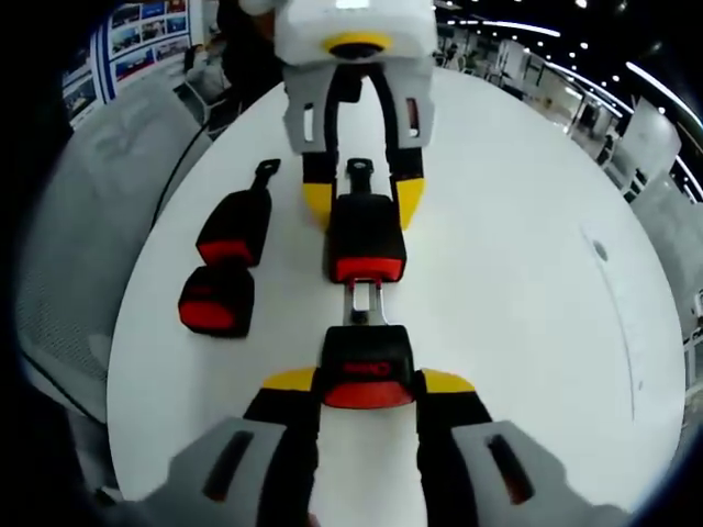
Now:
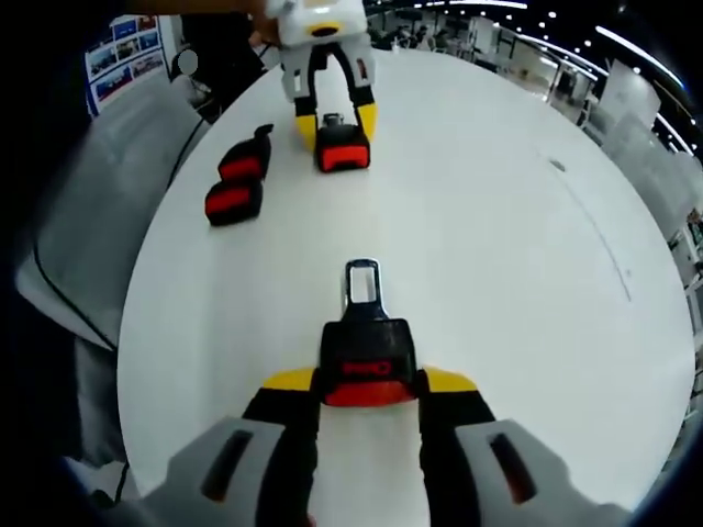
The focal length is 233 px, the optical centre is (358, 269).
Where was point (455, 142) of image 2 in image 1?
[503, 223]
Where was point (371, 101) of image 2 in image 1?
[419, 175]
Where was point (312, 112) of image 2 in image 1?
[328, 176]
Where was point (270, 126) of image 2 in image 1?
[276, 163]
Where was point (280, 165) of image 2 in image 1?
[280, 244]
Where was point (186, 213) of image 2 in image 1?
[165, 285]
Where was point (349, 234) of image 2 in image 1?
hidden
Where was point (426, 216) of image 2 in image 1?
[460, 361]
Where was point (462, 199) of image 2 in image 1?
[505, 328]
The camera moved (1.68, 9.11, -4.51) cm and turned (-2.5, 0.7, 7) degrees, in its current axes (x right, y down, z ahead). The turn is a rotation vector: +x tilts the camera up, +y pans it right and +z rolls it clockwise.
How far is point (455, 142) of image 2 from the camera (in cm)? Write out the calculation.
Match in image 1: (503, 223)
Lens distortion: too large to triangulate
Depth ≈ 25.4 cm
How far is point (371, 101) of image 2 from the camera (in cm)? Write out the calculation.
Match in image 1: (419, 175)
Lens distortion: too large to triangulate
Depth ≈ 19.3 cm
